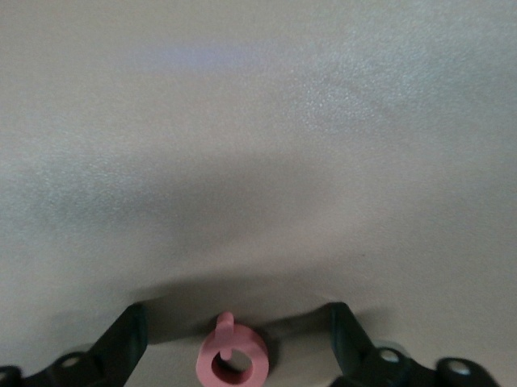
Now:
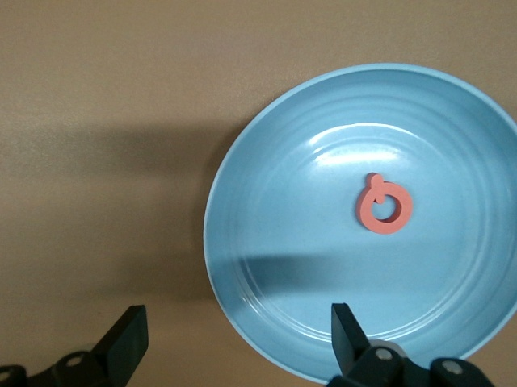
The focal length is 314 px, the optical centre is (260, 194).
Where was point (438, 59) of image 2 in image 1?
out of view
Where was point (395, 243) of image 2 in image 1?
out of view
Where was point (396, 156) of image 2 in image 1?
out of view
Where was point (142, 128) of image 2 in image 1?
out of view
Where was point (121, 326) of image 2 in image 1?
on the gripper
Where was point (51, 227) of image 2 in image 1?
out of view
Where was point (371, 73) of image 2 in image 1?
out of view
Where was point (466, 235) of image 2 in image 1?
out of view
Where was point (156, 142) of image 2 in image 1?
out of view
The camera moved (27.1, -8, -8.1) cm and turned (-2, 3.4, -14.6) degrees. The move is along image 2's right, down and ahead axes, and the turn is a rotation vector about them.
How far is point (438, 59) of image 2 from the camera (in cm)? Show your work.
Same point in image 1: out of view, so can't triangulate
Depth by eye ≈ 18.6 cm
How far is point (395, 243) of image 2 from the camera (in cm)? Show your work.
Same point in image 1: out of view, so can't triangulate
Depth by eye ≈ 20.3 cm
